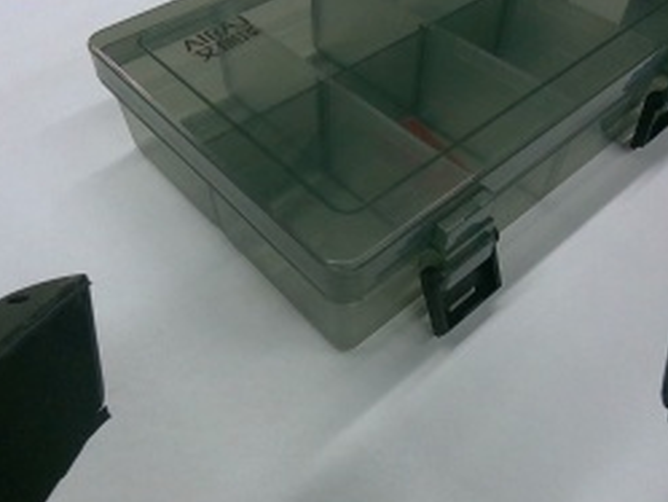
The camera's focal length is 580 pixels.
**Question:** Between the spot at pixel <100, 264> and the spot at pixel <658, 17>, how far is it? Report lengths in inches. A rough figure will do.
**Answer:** around 8in

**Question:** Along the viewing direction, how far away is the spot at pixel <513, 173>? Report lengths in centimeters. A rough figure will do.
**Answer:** around 17cm

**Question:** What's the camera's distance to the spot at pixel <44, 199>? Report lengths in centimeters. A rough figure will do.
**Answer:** around 21cm

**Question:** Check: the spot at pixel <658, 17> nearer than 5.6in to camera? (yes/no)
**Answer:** no

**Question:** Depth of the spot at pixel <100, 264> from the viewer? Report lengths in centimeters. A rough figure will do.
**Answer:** around 19cm

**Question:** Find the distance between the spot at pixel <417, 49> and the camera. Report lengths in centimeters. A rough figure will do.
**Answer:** around 22cm

